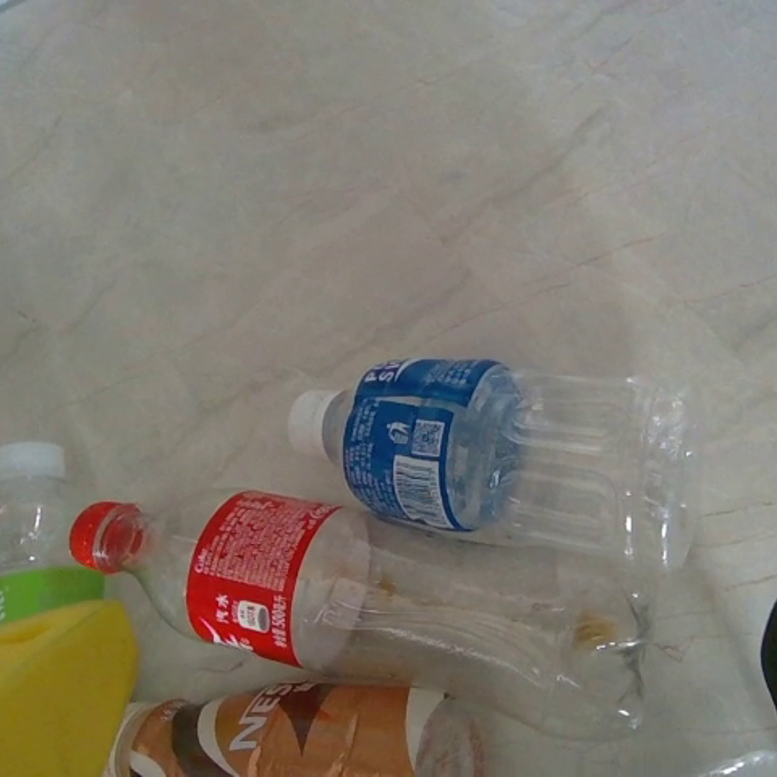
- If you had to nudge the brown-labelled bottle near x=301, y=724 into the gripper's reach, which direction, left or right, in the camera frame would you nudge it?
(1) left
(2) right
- 2
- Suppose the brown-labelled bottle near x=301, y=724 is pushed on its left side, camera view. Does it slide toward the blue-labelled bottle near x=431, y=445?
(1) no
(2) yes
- 2
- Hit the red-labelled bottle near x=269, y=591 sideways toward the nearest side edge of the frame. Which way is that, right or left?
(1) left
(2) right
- 1
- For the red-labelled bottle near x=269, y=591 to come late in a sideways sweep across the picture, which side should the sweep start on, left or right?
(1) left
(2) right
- 2
